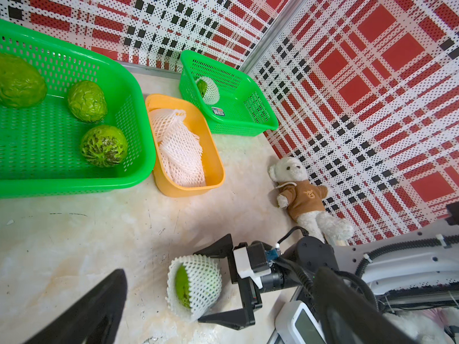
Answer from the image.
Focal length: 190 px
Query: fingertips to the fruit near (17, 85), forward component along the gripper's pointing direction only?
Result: About 25.1 cm.
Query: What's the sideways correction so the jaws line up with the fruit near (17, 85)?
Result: Left by 30.5 cm.
